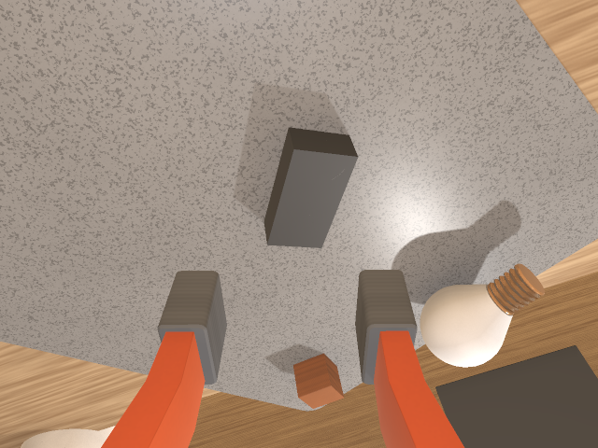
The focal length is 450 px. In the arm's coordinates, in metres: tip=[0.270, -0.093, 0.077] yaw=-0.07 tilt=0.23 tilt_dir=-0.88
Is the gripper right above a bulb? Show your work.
Bulb: at (476, 316)
Spot straight below the gripper: (249, 59)
Offset right in the image ≈ 0.131 m
Offset up in the image ≈ -0.170 m
Image right, in the arm's axes = (cos(yaw), sin(yaw)) = (cos(-0.07), sin(-0.07)) = (0.998, -0.070)
Image up, in the arm's axes = (-sin(yaw), cos(yaw)) = (0.070, 0.998)
Move = offset right × image right + offset up × image up = 0.131 × (0.998, -0.070) + (-0.170) × (0.070, 0.998) = (0.119, -0.179) m
New position = tip + move = (0.270, -0.093) + (0.119, -0.179) = (0.389, -0.272) m
Length of the move = √(0.119² + (-0.179)²) = 0.215 m
Lined up (within 0.02 m)? 0.215 ≥ 0.02, so no
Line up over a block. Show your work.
Block: at (308, 187)
Spot straight below the gripper: (249, 59)
Offset right in the image ≈ 0.022 m
Offset up in the image ≈ -0.060 m
Image right, in the arm's axes = (cos(yaw), sin(yaw)) = (cos(-0.07), sin(-0.07)) = (0.998, -0.070)
Image up, in the arm's axes = (-sin(yaw), cos(yaw)) = (0.070, 0.998)
Move = offset right × image right + offset up × image up = 0.022 × (0.998, -0.070) + (-0.060) × (0.070, 0.998) = (0.018, -0.061) m
New position = tip + move = (0.270, -0.093) + (0.018, -0.061) = (0.288, -0.154) m
Length of the move = √(0.018² + (-0.061)²) = 0.064 m
Lined up to begin with (within 0.02 m)? 0.064 ≥ 0.02, so no
